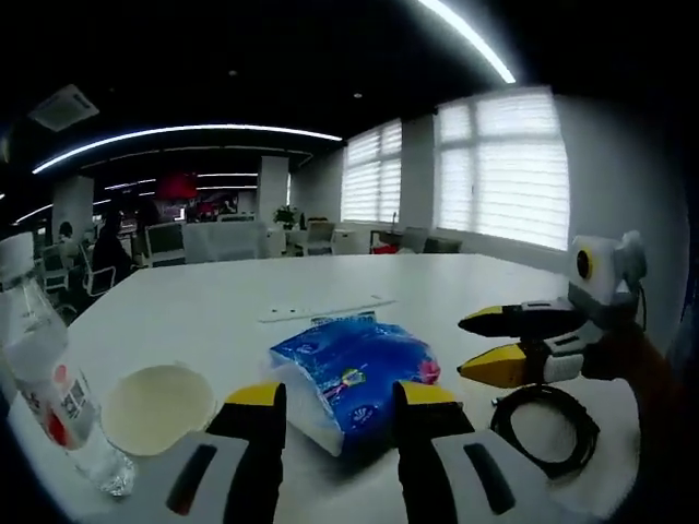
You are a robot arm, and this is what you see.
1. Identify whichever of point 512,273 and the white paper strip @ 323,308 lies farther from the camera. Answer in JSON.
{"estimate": "point 512,273"}
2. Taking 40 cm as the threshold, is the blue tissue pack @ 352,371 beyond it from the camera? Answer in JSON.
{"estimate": false}
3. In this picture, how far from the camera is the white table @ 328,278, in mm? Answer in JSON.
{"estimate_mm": 674}
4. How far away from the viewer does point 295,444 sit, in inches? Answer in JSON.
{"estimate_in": 5.9}
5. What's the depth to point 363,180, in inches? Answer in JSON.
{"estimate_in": 161.6}
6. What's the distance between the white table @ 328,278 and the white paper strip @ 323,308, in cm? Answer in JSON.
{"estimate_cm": 22.9}
